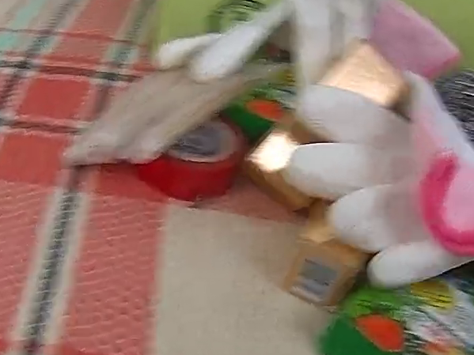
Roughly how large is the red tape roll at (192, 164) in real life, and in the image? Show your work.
Real size ≈ 4.6 cm
Opposite edges: (160, 192), (245, 139)
Apparent size = √((245 − 160)² + (192 − 139)²) = 100 px
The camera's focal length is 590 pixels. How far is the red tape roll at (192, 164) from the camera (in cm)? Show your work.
Distance from the camera = focal length × real size / apparent size = 590 × 4.6 / 100 = 27.1 cm
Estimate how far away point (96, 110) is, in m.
0.28
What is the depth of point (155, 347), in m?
0.20
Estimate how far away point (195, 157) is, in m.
0.25
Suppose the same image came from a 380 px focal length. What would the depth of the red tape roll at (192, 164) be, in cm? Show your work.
Distance from the camera = focal length × real size / apparent size = 380 × 4.6 / 100 = 17.5 cm
